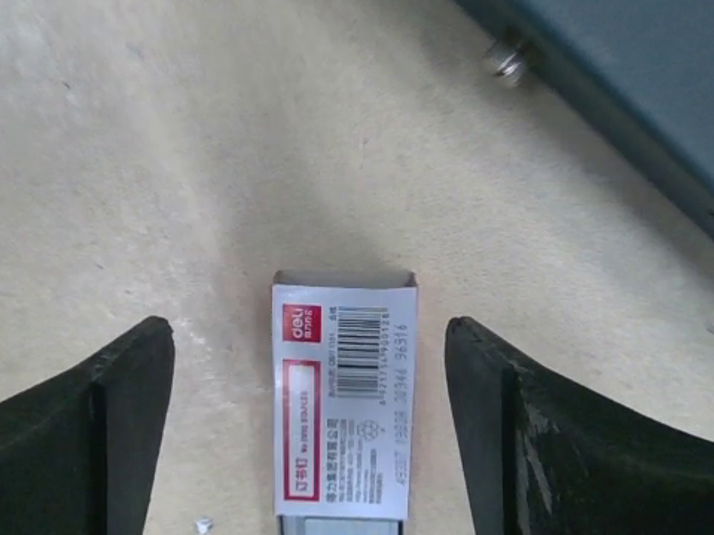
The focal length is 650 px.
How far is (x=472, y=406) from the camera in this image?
5.05 inches

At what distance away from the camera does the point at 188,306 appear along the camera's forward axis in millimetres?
180

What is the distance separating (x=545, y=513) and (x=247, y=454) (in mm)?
120

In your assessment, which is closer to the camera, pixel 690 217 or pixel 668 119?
pixel 668 119

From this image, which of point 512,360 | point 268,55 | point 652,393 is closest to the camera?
point 512,360

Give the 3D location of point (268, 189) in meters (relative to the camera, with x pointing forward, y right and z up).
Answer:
(0.172, -0.024, 0.021)

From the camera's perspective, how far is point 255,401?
7.38 inches

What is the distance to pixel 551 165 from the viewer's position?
172 millimetres

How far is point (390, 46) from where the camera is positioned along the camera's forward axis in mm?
163

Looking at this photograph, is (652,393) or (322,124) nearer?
(322,124)

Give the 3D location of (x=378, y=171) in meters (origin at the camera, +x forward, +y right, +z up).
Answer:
(0.171, 0.005, 0.025)

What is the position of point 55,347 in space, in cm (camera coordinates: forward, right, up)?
(18.2, -8.8, -2.3)

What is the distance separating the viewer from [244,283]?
178mm

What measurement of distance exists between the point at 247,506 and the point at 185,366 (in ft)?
0.16

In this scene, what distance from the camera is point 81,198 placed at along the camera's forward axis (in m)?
0.17

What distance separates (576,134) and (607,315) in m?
0.05

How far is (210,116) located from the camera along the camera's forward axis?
16.7 centimetres

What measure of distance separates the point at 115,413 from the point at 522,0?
0.336 ft

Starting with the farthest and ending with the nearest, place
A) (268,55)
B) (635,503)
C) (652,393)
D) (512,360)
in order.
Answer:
(652,393)
(268,55)
(512,360)
(635,503)

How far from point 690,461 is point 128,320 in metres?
0.15

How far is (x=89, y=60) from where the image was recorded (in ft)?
0.53

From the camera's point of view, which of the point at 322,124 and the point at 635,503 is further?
the point at 322,124

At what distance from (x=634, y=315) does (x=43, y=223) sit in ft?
0.54
